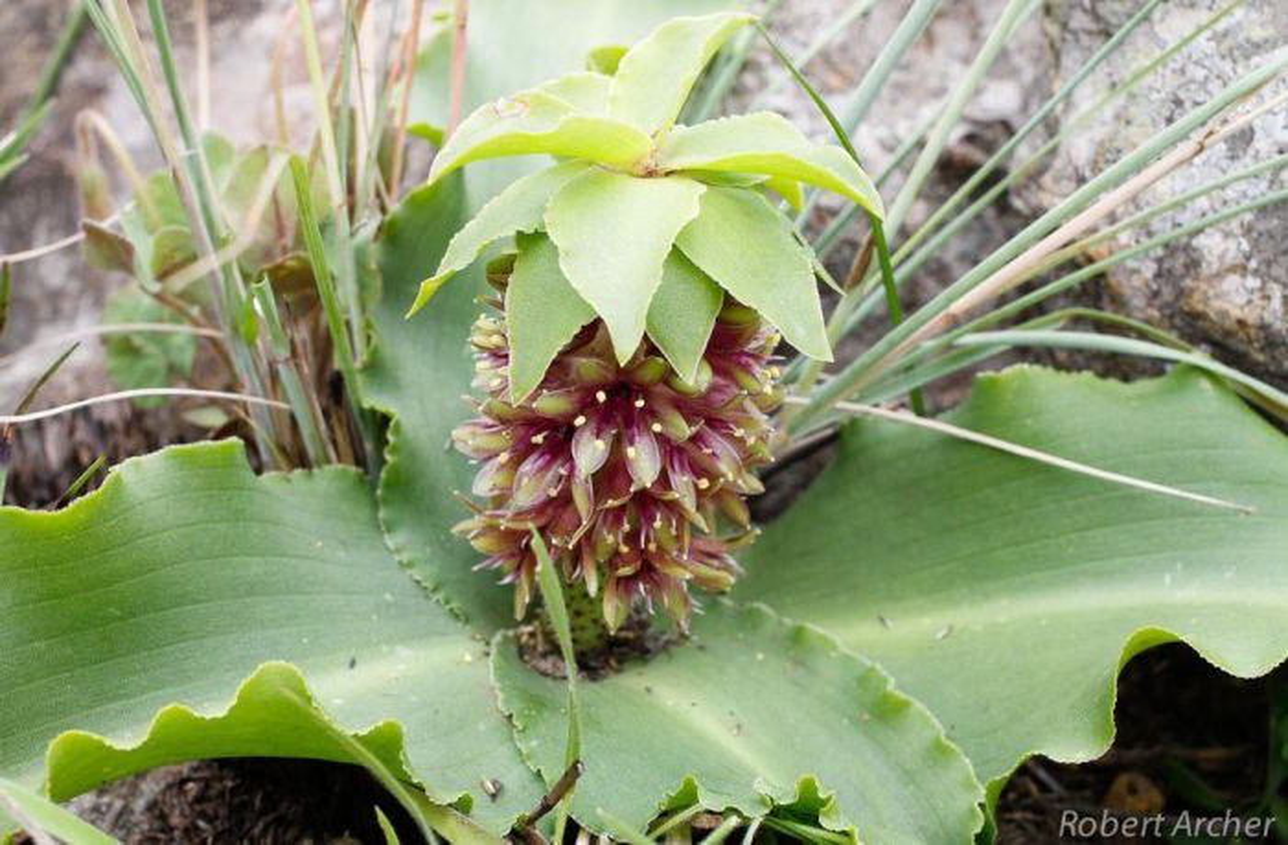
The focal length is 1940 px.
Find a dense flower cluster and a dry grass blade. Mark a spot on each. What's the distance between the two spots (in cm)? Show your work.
Dense flower cluster: at (622, 463), depth ≈ 29.9 cm
Dry grass blade: at (1031, 451), depth ≈ 33.5 cm
Gap across the image ≈ 7.0 cm
Depth gap = 33.5 − 29.9 = 3.6 cm
Total distance = √(gap across the image² + depth gap²) = √(7.0² + 3.6²) = 7.9 cm
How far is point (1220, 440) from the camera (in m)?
0.332
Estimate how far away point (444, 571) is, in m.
0.333
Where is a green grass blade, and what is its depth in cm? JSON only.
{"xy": [873, 218], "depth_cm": 31.3}
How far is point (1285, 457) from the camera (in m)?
0.327
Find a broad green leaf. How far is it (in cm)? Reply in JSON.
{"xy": [429, 402], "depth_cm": 34.0}
